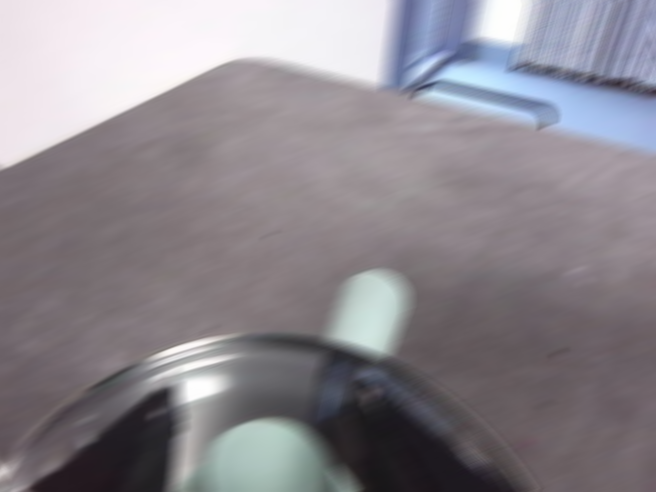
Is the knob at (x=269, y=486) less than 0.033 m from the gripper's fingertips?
yes
